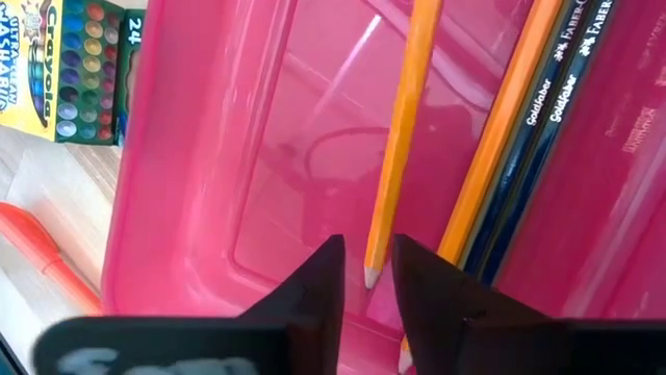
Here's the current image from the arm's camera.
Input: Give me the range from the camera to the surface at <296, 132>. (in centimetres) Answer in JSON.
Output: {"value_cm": 14.1}
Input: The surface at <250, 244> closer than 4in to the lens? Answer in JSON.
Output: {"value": false}
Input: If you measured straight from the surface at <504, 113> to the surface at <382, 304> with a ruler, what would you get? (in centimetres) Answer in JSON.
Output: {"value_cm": 8.0}
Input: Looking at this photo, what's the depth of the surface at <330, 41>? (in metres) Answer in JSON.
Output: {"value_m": 0.132}
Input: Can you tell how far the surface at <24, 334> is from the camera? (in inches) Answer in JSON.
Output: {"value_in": 9.3}
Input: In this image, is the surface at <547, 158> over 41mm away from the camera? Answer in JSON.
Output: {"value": true}
